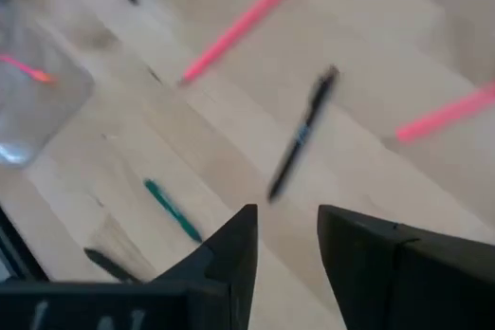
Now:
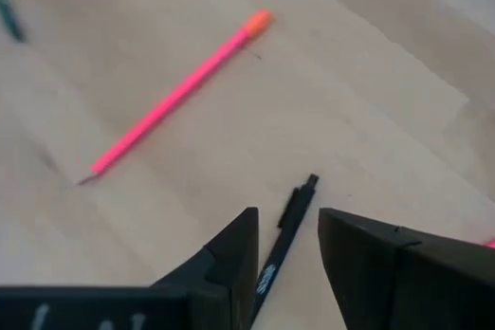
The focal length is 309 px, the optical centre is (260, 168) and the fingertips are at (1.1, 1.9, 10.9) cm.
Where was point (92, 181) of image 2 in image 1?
[184, 86]
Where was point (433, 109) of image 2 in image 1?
[418, 20]
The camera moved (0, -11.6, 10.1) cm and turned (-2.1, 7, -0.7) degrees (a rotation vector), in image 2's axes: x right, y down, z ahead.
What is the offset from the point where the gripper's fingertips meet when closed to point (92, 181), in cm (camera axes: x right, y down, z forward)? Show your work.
Match in image 1: (184, 86)
Lens distortion: small
With the camera's turn undone = (184, 86) rotated by (2.1, -7, 0.7) degrees = (143, 69)
Parallax in y = 69 - 181 = -112 px
Pixels from centre = 69 - 168 = -99 px
Depth = (focal length × move down - pixels from centre × move ahead) / parallax = (309 × (-11.6) - (-99) × 10.1) / (-112) = (-3584.4 - (-999.9)) / (-112) = -2584.5 / (-112) = 23.1 cm
Right of the camera = (x - centre x) × depth / focal length = (92 - 260) × 23.1 / 309 = -12.6 cm
Down from the camera = (y - centre y) × depth / focal length = (181 - 168) × 23.1 / 309 = 1.0 cm
From the fingertips = (right, down, depth) - fingertips = (-12.6, 1.0, 23.1) - (1.1, 1.9, 10.9) = (-13.7, -0.9, 12.2) cm
Between the fingers? no
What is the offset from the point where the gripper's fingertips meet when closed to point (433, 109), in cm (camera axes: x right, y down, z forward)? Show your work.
Match in image 1: (418, 20)
Lens distortion: small
With the camera's turn undone = (418, 20) rotated by (2.1, -7, 0.7) degrees = (377, 16)
Parallax in y = 16 - 109 = -93 px
Pixels from centre = 16 - 168 = -152 px
Depth = (focal length × move down - pixels from centre × move ahead) / parallax = (309 × (-11.6) - (-152) × 10.1) / (-93) = (-3584.4 - (-1535.2)) / (-93) = -2049.2 / (-93) = 22.0 cm
Right of the camera = (x - centre x) × depth / focal length = (433 - 260) × 22.0 / 309 = 12.3 cm
Down from the camera = (y - centre y) × depth / focal length = (109 - 168) × 22.0 / 309 = -4.2 cm
From the fingertips = (right, down, depth) - fingertips = (12.3, -4.2, 22.0) - (1.1, 1.9, 10.9) = (11.2, -6.1, 11.1) cm
Between the fingers? no
